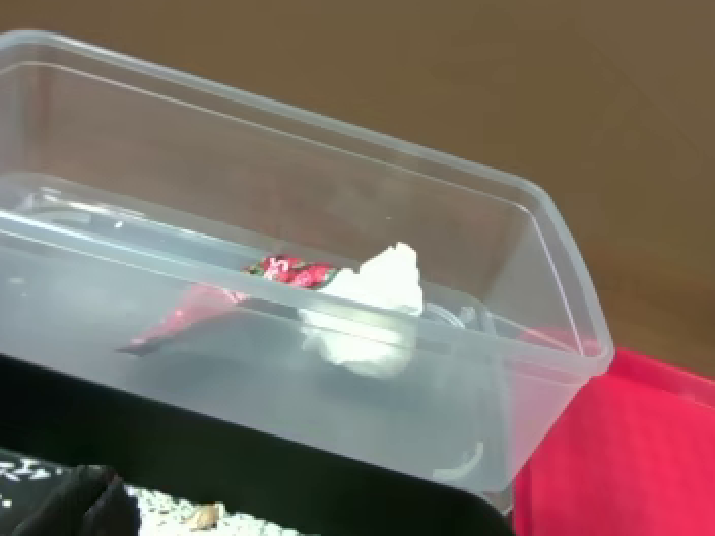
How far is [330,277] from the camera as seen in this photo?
1.330ft

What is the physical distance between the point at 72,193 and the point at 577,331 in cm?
31.4

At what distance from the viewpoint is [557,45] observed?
0.54m

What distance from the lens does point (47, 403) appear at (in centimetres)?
27.2

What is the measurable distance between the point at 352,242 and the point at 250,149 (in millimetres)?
87

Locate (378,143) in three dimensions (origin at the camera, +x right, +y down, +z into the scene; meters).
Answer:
(0.014, -0.075, 0.400)

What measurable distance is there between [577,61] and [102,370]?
449mm

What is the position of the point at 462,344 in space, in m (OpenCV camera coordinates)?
(0.041, 0.029, 0.251)

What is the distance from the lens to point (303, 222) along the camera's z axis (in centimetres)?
43.4

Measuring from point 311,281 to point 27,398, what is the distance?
16.3 cm

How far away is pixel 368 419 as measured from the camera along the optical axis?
0.28 meters

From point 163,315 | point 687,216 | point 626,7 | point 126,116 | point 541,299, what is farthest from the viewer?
point 687,216

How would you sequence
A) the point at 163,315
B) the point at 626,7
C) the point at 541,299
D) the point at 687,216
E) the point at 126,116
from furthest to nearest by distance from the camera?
the point at 687,216, the point at 626,7, the point at 126,116, the point at 541,299, the point at 163,315

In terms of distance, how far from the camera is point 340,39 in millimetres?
559

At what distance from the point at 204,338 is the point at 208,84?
7.57 inches

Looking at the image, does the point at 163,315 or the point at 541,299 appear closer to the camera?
the point at 163,315

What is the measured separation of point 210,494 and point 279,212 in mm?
199

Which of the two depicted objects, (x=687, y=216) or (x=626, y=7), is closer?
(x=626, y=7)

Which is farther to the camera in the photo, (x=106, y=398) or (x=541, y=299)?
(x=541, y=299)

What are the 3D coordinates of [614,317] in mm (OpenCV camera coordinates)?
(209, 41, 512)

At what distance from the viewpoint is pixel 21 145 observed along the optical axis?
1.305 feet

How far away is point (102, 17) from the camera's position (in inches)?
22.64

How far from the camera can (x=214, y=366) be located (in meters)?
0.27
